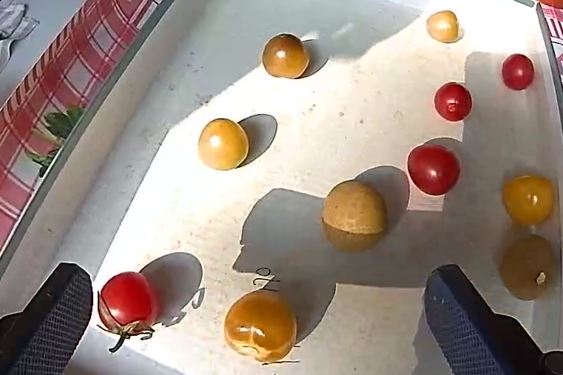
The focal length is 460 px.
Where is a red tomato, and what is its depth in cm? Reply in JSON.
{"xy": [433, 168], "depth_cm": 18.3}
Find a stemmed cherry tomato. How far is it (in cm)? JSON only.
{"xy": [128, 299], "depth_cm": 14.4}
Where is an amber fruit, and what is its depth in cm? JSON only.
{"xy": [259, 327], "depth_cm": 13.8}
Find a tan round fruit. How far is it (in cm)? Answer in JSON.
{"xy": [354, 216], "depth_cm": 16.2}
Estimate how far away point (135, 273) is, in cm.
15.5
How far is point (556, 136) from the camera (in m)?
0.19
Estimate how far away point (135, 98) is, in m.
0.21
